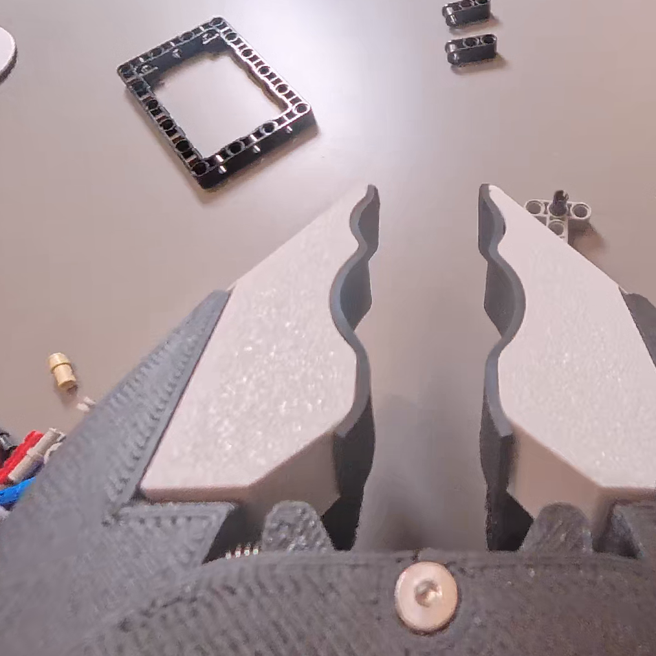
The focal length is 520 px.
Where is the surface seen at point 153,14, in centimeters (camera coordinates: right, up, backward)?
(-9.1, 16.8, -27.4)

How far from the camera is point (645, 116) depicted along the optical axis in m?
0.180

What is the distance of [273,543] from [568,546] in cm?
3.2

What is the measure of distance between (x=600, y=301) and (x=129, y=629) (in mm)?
78

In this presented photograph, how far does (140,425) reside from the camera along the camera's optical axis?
0.263ft

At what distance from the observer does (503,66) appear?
207 mm

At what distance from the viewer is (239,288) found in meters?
0.101

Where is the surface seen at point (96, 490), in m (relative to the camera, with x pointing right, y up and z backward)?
(-0.026, -0.018, -0.074)

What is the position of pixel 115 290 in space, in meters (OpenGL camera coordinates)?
(-0.074, 0.017, -0.210)

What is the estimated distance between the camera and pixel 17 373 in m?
0.206

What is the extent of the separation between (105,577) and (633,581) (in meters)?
0.054

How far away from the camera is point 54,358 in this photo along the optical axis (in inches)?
7.79

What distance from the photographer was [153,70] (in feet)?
0.814

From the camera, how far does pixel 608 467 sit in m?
0.064

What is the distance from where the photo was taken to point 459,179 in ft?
0.628
